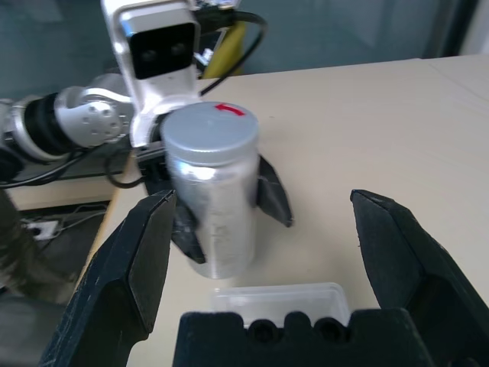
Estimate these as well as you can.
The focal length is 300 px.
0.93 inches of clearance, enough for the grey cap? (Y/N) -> N
